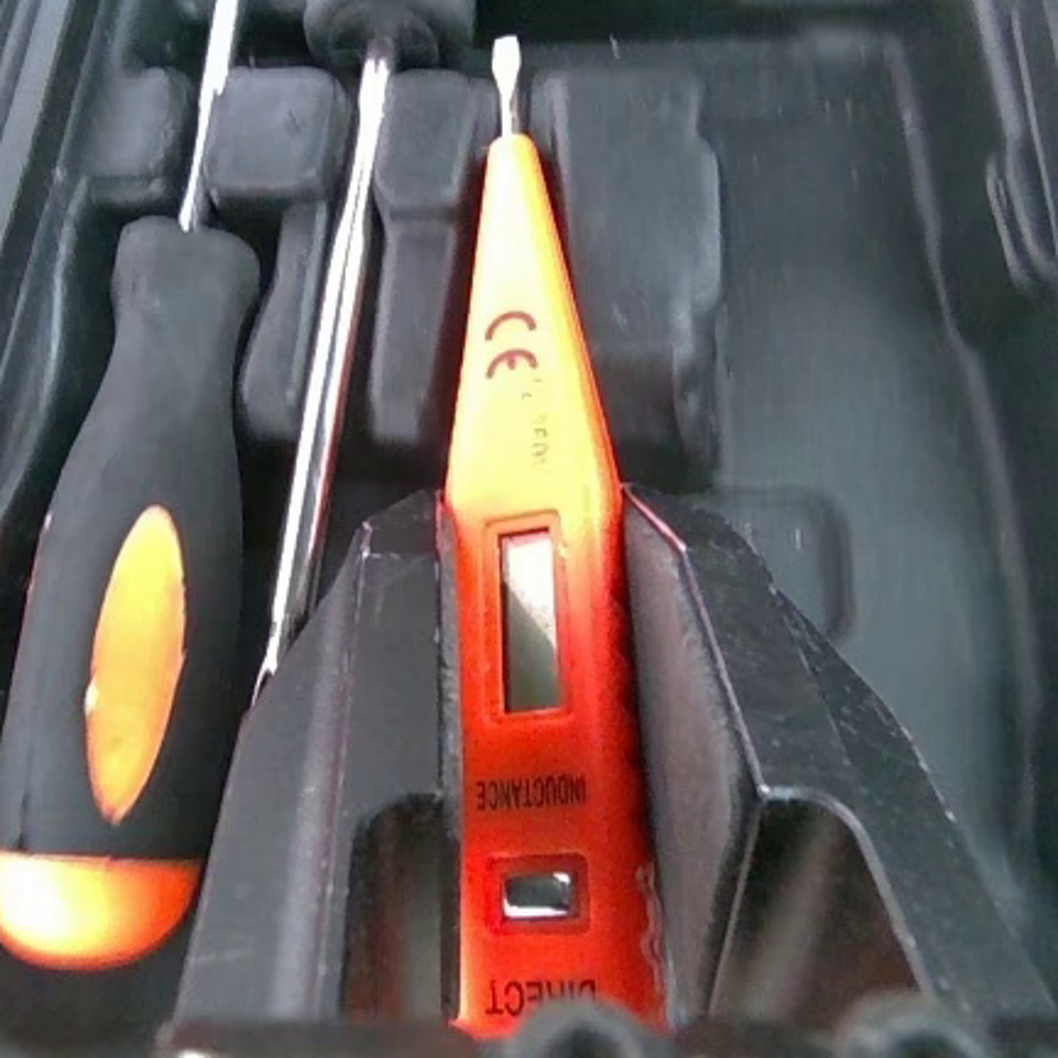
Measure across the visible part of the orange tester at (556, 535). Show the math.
Real size ≈ 1.6 cm
Endpoints: (454, 539), (621, 533)
Size in pixels = √((621 - 454)² + (539 - 533)²) = 167 px
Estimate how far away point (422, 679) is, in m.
0.067
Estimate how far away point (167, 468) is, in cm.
11.1
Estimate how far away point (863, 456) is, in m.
0.119
